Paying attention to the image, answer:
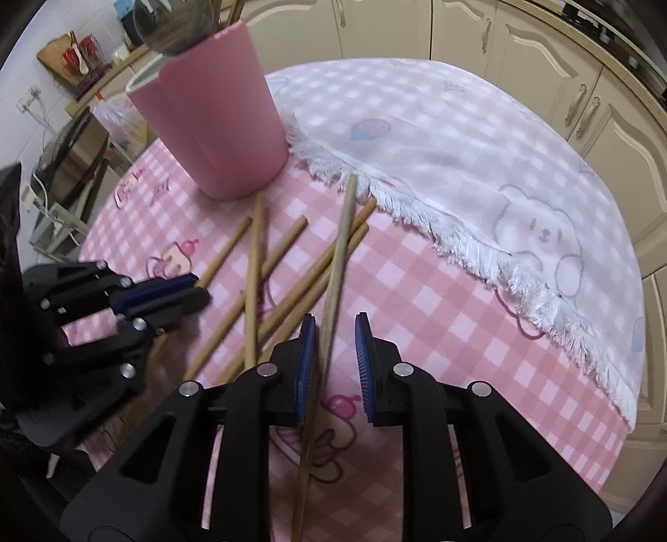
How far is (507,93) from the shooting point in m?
0.56

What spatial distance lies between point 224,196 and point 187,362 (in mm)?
116

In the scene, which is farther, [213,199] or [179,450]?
[213,199]

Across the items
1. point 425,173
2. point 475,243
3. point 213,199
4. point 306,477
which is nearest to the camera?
point 306,477

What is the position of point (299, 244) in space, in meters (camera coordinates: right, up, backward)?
(-0.022, 0.007, -0.150)

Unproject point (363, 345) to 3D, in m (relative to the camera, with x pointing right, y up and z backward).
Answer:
(0.010, -0.034, -0.095)

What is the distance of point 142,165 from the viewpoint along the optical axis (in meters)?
0.22

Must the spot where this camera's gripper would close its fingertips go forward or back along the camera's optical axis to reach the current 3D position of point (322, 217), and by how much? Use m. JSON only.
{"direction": "forward", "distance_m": 0.025}

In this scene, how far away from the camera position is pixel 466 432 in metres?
0.06

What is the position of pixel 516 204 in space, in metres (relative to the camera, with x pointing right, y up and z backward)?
(0.117, 0.034, -0.134)

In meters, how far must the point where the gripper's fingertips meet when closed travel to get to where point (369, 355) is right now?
0.04

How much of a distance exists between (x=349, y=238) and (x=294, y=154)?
7.3cm

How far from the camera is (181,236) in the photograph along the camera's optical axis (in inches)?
6.65

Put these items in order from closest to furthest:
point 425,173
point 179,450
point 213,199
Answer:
point 179,450 → point 425,173 → point 213,199

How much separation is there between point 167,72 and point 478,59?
1005mm

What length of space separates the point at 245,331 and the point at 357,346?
59 mm

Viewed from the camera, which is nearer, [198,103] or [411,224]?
[198,103]

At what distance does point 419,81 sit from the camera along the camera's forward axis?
198 millimetres

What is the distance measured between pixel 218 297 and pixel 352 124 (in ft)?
0.52

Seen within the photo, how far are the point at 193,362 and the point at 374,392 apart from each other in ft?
0.38

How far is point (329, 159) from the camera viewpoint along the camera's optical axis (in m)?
0.17

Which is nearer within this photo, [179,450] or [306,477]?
[179,450]

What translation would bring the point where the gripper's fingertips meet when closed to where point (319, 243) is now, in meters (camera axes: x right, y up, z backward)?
(-0.010, 0.044, -0.019)

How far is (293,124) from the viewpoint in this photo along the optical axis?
0.17 m

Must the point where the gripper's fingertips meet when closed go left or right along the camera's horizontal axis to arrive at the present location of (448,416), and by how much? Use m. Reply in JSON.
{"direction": "right", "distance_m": 0.034}

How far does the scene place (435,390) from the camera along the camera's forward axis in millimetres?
67

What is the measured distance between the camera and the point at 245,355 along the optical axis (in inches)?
4.88
